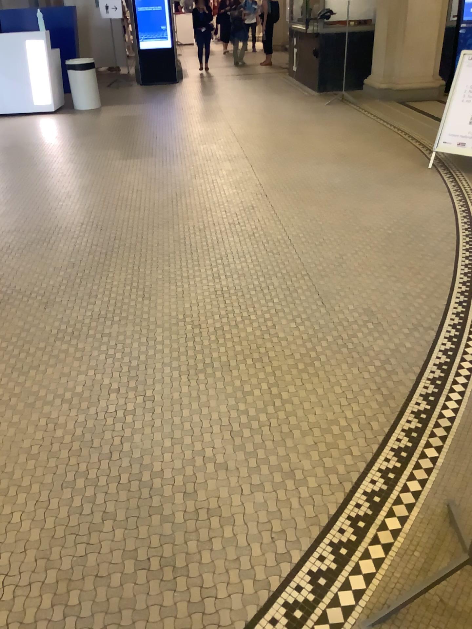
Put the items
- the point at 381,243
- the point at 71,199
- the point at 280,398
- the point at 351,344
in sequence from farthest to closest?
the point at 71,199 > the point at 381,243 > the point at 351,344 > the point at 280,398

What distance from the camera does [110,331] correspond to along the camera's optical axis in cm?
276

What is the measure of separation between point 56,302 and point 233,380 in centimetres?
130

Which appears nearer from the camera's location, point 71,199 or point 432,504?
point 432,504

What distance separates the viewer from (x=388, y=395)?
225 cm

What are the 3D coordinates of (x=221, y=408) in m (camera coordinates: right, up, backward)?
(-0.06, -0.43, -2.22)

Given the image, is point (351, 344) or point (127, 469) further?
point (351, 344)

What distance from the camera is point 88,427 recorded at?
2.14 m

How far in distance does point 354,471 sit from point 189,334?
116 centimetres

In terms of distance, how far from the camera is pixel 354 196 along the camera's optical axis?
4.45 metres

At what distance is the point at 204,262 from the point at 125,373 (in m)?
1.22

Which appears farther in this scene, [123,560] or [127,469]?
[127,469]

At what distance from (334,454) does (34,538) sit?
1083mm

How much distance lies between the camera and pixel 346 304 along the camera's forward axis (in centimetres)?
292

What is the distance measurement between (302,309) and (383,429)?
3.20ft

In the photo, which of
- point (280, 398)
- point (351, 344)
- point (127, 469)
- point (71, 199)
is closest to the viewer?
point (127, 469)

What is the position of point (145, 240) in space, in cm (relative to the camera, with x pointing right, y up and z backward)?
(-65, 49, -380)

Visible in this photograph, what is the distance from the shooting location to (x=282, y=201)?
14.4ft

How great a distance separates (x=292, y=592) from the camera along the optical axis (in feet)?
4.99

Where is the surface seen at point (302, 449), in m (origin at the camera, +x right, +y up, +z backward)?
(0.26, -0.54, -2.00)

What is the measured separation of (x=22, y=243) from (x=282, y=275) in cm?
197

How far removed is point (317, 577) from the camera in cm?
155

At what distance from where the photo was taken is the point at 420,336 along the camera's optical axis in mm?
2629
